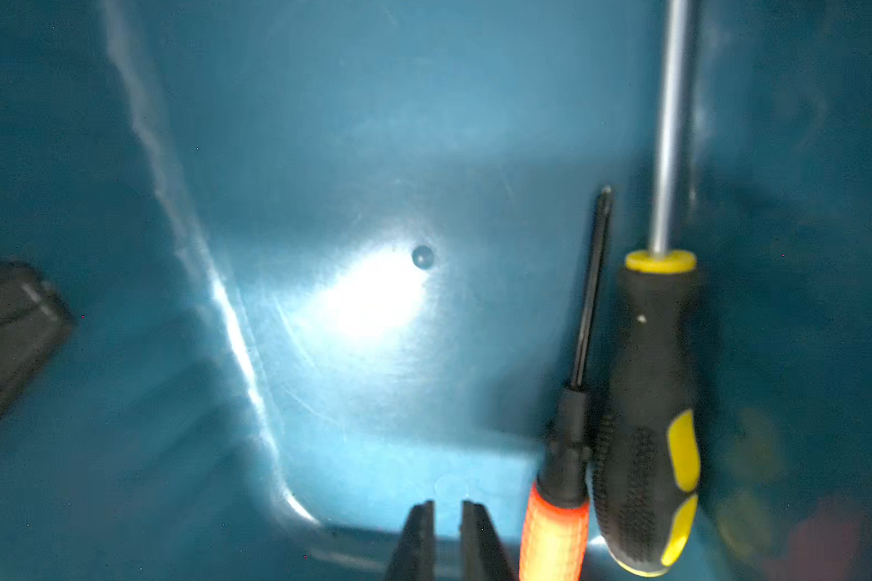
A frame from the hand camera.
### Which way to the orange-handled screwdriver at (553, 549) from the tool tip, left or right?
Right, I think.

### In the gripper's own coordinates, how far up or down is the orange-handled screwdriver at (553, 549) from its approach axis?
It's 1.1 inches down in the gripper's frame.

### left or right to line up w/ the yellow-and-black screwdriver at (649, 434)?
Right, that's it.

